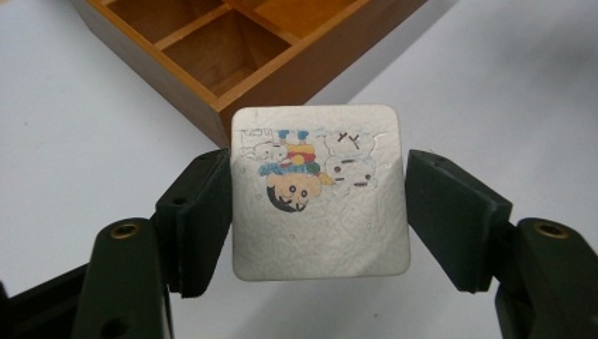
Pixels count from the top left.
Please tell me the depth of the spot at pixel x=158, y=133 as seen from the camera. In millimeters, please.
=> 212 millimeters
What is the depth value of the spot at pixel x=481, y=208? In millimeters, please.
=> 64 millimeters
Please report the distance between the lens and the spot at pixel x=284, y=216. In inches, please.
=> 3.6 inches
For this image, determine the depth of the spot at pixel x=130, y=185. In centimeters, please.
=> 19.2 centimeters
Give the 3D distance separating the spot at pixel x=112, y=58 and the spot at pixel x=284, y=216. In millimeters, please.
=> 240 millimeters
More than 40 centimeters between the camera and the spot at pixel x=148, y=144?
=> No
